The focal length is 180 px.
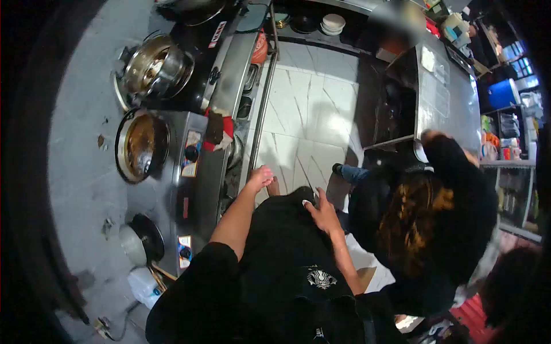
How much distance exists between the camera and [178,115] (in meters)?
0.544

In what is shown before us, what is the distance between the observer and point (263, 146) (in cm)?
143.9

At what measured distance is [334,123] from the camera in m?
1.411

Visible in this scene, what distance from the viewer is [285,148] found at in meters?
1.447

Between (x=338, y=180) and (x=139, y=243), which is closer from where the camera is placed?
(x=139, y=243)

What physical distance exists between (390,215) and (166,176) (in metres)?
0.754

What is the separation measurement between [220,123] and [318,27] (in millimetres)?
1176

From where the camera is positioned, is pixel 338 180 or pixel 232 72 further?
pixel 338 180

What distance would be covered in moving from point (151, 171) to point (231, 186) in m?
0.782

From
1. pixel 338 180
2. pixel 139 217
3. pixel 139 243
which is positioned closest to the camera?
pixel 139 243

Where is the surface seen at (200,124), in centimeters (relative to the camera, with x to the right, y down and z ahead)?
(-30.3, -16.2, 59.2)

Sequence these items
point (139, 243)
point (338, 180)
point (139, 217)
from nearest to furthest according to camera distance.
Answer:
point (139, 243)
point (139, 217)
point (338, 180)

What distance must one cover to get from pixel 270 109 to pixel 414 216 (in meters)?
1.336

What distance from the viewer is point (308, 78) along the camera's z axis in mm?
1402

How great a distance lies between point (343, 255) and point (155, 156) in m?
0.713

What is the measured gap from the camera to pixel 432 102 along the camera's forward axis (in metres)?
0.581

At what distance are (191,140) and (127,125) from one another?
12.16 inches

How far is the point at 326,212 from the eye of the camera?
505 millimetres

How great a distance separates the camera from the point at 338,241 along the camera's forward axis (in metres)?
0.440

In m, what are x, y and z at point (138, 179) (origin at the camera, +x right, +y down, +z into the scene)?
(-0.579, 0.046, 0.539)

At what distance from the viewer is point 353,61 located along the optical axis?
134.4cm

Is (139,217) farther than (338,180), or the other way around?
(338,180)

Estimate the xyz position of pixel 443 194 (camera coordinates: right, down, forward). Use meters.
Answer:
(0.371, 0.061, 0.276)
